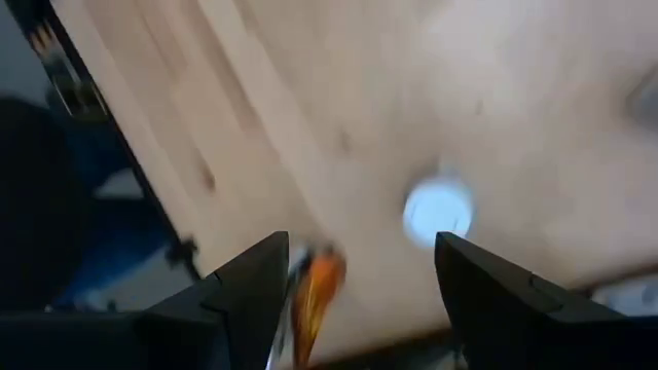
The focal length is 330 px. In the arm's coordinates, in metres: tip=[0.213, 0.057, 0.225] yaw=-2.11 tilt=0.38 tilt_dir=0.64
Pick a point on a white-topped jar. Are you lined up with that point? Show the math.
White-topped jar: at (437, 210)
Going straight down, the gripper lands at: (424, 157)
Offset right in the image: about 0.018 m
Offset up in the image: about -0.023 m
Image right, in the arm's axes = (cos(yaw), sin(yaw)) = (cos(-2.11), sin(-2.11)) = (-0.513, -0.858)
Image up, in the arm's axes = (-sin(yaw), cos(yaw)) = (0.858, -0.513)
Move = offset right * image right + offset up * image up = 0.018 * (-0.513, -0.858) + (-0.023) * (0.858, -0.513) = (-0.029, -0.004) m
New position = tip + move = (0.213, 0.057) + (-0.029, -0.004) = (0.184, 0.053) m
Distance to move = sqrt((-0.029)^2 + (-0.004)^2) = 0.029 m
Lined up (within 0.02 m)? 0.029 >= 0.02, so no
